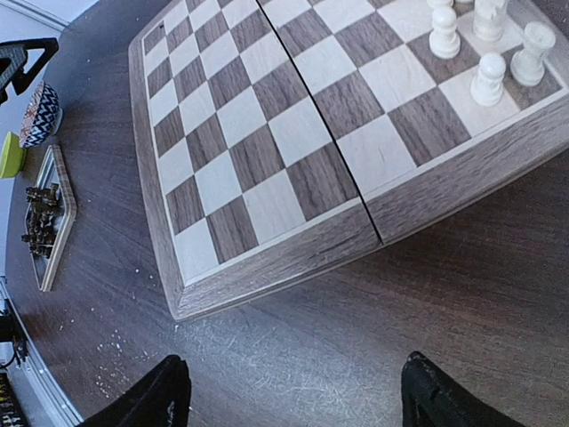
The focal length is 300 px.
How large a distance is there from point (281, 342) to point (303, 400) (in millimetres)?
41

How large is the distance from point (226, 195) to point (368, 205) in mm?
82

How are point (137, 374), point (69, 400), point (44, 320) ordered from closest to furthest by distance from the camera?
1. point (137, 374)
2. point (69, 400)
3. point (44, 320)

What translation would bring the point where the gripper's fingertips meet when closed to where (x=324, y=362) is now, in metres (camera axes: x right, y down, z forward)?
(0.019, 0.033, 0.067)

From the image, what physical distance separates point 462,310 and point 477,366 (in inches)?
1.30

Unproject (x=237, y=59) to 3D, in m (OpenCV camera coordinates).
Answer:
(-0.034, -0.101, 0.182)

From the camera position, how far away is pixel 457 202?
117mm

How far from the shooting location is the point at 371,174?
13.5 cm

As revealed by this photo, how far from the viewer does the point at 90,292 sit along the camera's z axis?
0.282 metres

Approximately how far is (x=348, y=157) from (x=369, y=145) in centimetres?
1.2

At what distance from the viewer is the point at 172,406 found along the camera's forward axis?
0.250 feet

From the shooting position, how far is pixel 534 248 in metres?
0.116

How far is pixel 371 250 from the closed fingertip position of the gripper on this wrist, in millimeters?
69

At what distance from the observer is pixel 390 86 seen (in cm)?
13.4

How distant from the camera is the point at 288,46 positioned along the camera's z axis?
165 mm

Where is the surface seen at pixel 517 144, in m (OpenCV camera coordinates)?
(0.101, -0.029, 0.105)

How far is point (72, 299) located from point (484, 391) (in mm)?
424

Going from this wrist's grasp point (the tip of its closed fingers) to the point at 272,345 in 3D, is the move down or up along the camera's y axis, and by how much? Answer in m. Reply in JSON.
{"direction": "down", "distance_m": 0.029}

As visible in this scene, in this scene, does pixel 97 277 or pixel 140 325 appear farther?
pixel 97 277

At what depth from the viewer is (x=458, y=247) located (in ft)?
0.445

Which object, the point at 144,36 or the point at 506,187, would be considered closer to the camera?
the point at 506,187

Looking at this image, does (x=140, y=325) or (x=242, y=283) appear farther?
(x=140, y=325)

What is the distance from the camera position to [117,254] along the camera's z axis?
0.259 m

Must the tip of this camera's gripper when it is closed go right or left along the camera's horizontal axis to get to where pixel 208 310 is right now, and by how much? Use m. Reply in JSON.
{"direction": "left", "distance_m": 0.050}

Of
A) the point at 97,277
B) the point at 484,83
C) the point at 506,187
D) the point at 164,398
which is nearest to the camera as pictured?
the point at 164,398

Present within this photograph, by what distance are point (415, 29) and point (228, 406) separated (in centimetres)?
26.8

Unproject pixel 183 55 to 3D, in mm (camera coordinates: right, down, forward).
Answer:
(-85, -125, 211)
